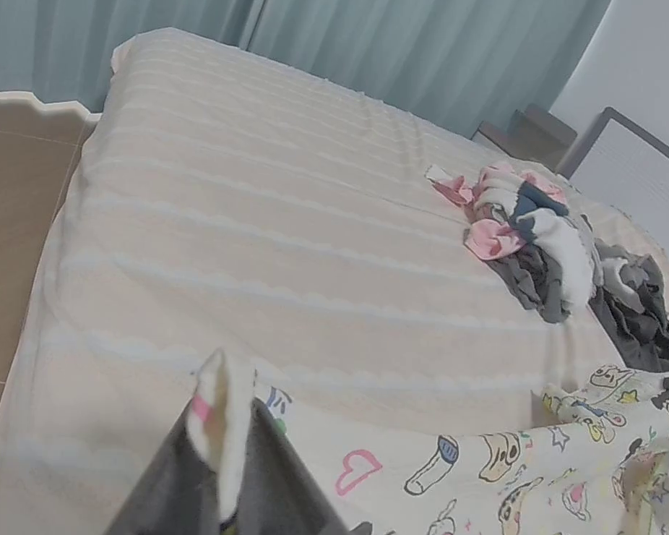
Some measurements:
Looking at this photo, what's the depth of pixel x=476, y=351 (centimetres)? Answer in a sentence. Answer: The distance between the lens and pixel x=476, y=351 is 41.0 cm.
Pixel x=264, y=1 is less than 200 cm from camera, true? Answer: yes
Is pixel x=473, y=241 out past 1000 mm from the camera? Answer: no
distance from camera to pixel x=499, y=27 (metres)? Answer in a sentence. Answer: Pixel x=499, y=27 is at a depth of 1.434 m.
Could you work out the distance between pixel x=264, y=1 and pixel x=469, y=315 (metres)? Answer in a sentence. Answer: As the crow flies, pixel x=264, y=1 to pixel x=469, y=315 is 1.117 m.
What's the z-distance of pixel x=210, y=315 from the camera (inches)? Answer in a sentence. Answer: In camera coordinates, pixel x=210, y=315 has a depth of 10.7 in.
